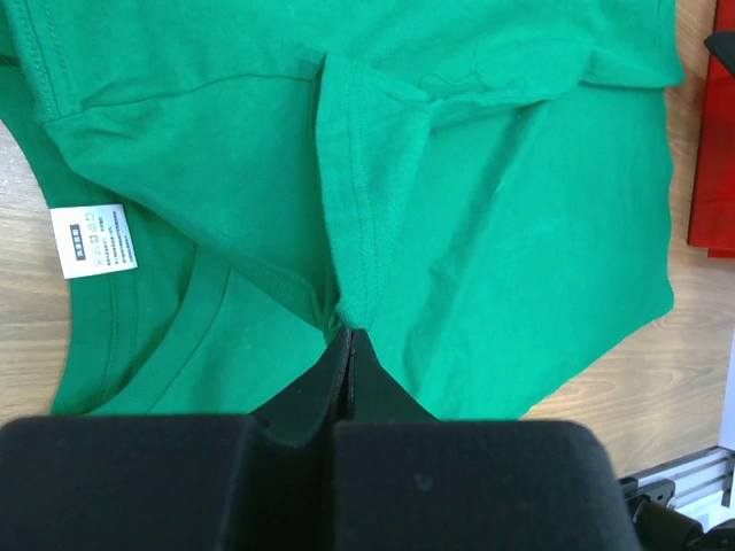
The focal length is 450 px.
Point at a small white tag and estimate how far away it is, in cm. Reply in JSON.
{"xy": [93, 234], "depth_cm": 19.8}
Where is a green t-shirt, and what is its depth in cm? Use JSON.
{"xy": [438, 177], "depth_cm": 31.9}
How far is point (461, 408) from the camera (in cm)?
35.3
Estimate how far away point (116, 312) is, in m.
0.212
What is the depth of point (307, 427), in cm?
7.1
